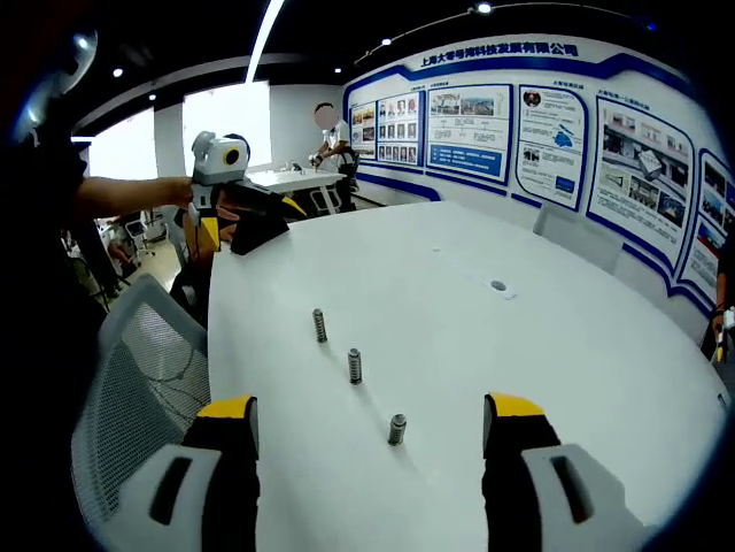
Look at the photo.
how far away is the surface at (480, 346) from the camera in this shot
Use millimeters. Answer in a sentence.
The surface at (480, 346) has a depth from the camera of 353 millimeters.
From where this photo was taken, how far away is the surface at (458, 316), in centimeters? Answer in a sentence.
The surface at (458, 316) lies at roughly 41.7 centimeters from the camera.
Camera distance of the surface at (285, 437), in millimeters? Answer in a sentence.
In camera coordinates, the surface at (285, 437) has a depth of 227 millimeters.
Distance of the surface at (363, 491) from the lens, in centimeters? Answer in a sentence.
The camera sees the surface at (363, 491) at a depth of 17.7 centimeters.
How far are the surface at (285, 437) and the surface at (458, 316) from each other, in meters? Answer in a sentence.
As the crow flies, the surface at (285, 437) to the surface at (458, 316) is 0.341 meters.
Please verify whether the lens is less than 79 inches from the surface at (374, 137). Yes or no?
no
